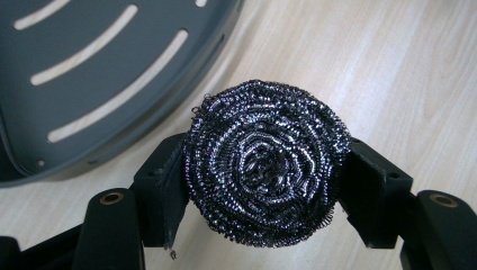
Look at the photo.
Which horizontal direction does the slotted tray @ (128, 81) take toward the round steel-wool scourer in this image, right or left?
Right.
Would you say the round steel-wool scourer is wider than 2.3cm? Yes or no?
Yes.
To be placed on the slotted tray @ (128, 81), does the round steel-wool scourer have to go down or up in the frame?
Up.
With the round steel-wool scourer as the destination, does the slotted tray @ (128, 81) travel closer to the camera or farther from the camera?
Closer.
